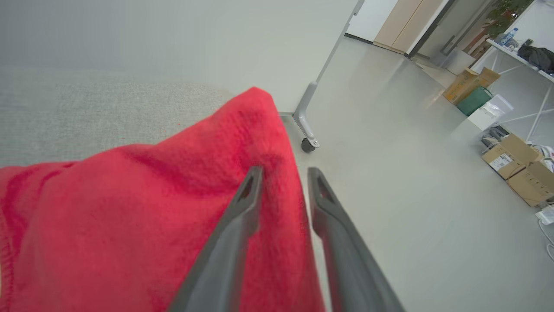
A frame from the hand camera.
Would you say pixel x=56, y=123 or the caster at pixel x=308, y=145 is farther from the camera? The caster at pixel x=308, y=145.
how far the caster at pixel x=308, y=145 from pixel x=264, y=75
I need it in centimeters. Roughly 29.2 centimeters.
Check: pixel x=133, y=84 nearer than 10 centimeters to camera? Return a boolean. False
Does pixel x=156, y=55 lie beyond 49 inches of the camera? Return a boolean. False
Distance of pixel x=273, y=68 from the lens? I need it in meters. Roughly 0.694 meters.
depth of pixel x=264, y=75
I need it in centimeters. Roughly 70.2 centimeters.
